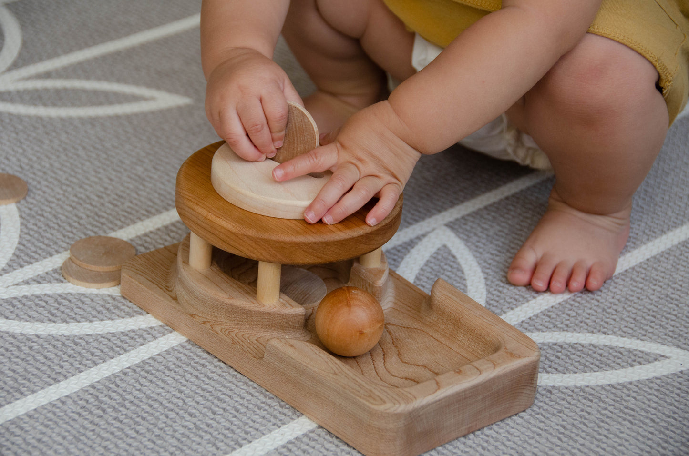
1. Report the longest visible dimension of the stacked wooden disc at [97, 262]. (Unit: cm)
5.4 centimeters
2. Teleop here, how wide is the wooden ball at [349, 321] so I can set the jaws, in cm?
4.3 centimeters
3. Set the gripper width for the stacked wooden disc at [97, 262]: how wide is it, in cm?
3.7 centimeters
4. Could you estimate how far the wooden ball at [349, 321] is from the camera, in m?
0.714 meters
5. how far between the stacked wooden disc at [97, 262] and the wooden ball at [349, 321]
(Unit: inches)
8.0 inches
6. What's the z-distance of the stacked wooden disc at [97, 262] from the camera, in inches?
31.9 inches
